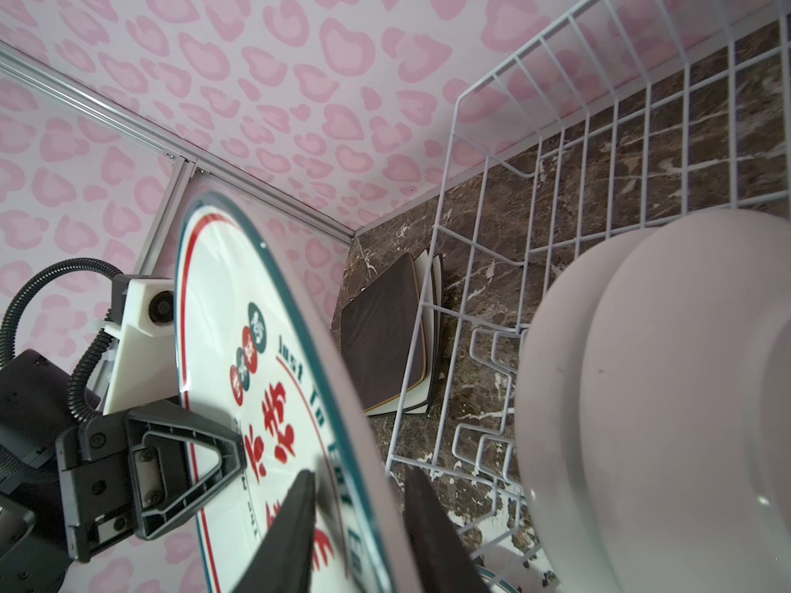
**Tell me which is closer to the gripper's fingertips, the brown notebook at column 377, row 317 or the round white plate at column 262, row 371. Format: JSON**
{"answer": "round white plate"}

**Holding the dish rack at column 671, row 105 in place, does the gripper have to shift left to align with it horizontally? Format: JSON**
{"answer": false}

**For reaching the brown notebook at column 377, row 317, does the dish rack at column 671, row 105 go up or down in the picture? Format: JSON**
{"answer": "down"}

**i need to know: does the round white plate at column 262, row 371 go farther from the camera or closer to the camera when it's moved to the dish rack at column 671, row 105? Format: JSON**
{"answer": "farther"}

